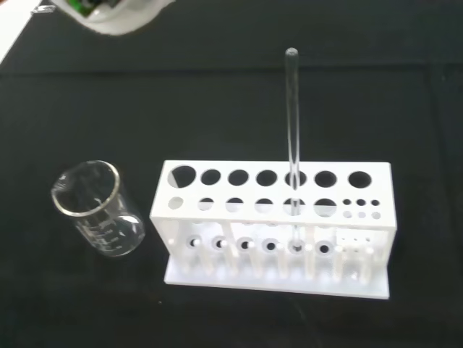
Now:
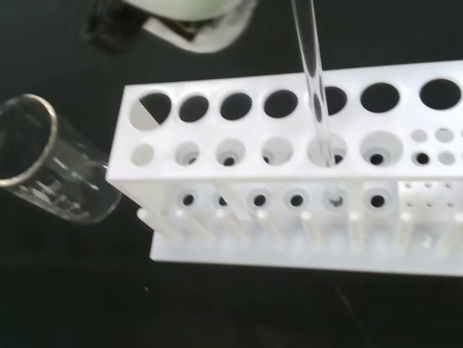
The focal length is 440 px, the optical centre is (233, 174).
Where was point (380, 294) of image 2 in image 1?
[323, 309]
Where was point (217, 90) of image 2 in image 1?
[226, 167]
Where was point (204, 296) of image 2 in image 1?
[203, 309]
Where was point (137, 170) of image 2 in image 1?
[172, 212]
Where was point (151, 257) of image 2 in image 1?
[165, 280]
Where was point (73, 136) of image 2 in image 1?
[124, 190]
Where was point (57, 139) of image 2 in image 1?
[117, 192]
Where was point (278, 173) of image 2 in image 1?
[264, 218]
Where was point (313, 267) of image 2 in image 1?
[280, 290]
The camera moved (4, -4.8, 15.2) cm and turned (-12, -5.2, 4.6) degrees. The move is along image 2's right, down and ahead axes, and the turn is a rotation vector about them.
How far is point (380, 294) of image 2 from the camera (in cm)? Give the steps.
Match in image 1: (323, 309)
Lens distortion: small
Without the rotation = (323, 309) rotated by (12, 5.2, -4.6) degrees = (368, 206)
Shift in y = 206 - 294 = -88 px
Pixels from centre = 206 - 174 = 32 px
Depth = (focal length * move down - pixels from centre * move ahead) / shift = (440 * (-4.8) - 32 * 15.2) / (-88) = (-2112 - 486.4) / (-88) = -2598.4 / (-88) = 29.5 cm
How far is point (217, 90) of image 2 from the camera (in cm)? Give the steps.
Match in image 1: (226, 167)
Lens distortion: small
Without the rotation = (226, 167) rotated by (12, 5.2, -4.6) degrees = (262, 72)
Shift in x = 262 - 217 = 45 px
Pixels from centre = 262 - 233 = 29 px
Depth = (focal length * move right - pixels from centre * move ahead) / shift = (440 * 4 - 29 * 15.2) / 45 = (1760 - 440.8) / 45 = 1319.2 / 45 = 29.3 cm
